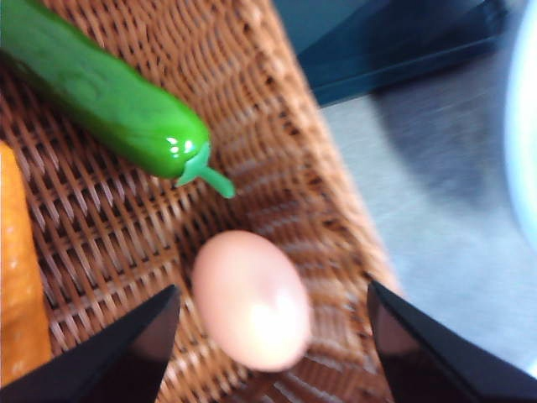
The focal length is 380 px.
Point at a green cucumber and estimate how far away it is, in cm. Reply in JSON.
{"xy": [101, 88], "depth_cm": 14.3}
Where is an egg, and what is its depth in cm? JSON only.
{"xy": [252, 297], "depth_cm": 14.8}
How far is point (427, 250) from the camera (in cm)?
25.1
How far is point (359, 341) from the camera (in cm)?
16.5
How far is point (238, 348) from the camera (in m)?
0.147
